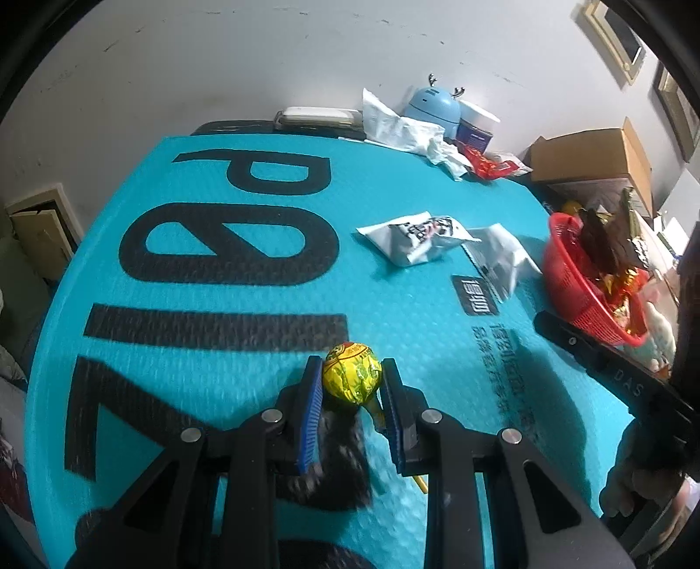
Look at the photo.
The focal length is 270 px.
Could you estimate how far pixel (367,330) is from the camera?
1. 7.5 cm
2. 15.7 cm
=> 2. 15.7 cm
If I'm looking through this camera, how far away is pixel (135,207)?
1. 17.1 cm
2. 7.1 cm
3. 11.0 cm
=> 1. 17.1 cm
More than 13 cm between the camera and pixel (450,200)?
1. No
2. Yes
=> 2. Yes
